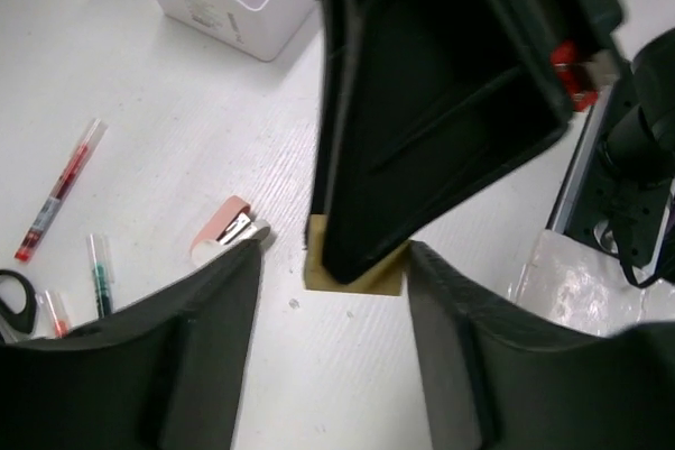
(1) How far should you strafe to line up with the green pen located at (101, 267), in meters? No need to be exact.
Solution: left: 0.20
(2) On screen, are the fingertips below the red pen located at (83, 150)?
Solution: yes
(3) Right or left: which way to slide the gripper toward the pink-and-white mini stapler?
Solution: left
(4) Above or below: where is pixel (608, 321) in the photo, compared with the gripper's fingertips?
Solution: below
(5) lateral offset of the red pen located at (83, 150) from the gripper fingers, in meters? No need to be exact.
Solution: left: 0.24
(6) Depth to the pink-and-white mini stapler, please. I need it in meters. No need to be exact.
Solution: 0.36
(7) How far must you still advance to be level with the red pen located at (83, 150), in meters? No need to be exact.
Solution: 0.21
